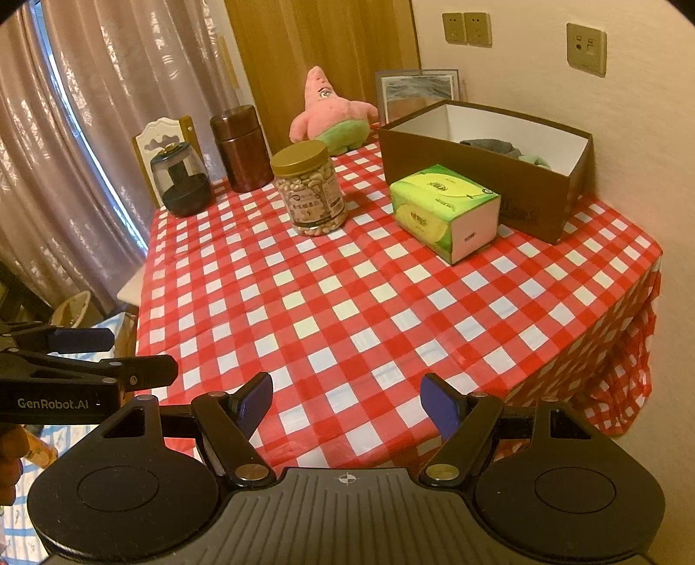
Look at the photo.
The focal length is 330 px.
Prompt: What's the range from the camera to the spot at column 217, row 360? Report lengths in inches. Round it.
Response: 15 inches.

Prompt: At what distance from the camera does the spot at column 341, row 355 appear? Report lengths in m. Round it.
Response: 0.37 meters.

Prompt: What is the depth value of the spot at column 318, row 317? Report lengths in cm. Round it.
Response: 41 centimeters.

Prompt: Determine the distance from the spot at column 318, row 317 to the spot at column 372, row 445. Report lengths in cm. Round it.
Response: 18 centimeters.

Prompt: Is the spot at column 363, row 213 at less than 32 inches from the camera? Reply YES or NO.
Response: YES.

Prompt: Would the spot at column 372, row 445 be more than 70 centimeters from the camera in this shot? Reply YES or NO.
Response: NO.

